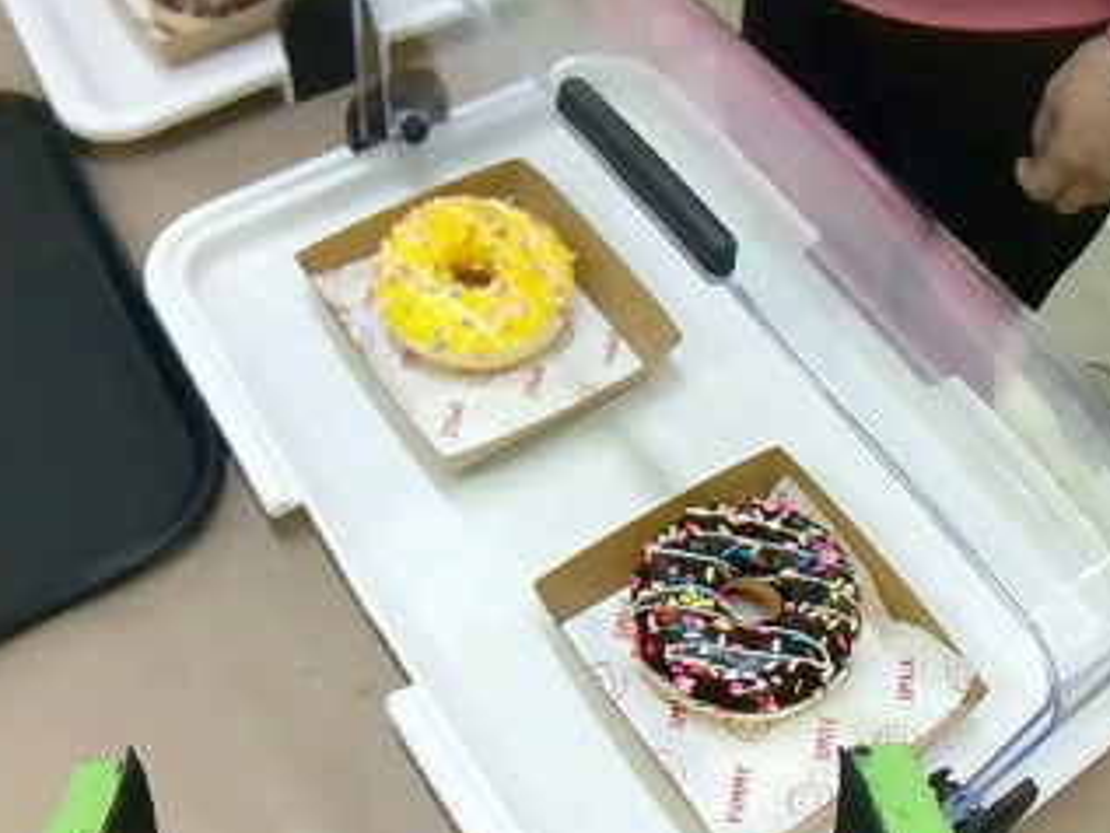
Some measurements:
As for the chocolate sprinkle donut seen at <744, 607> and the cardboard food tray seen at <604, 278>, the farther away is the cardboard food tray.
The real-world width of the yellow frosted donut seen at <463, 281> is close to 3.6 inches.
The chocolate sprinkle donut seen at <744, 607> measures 3.6 inches across.
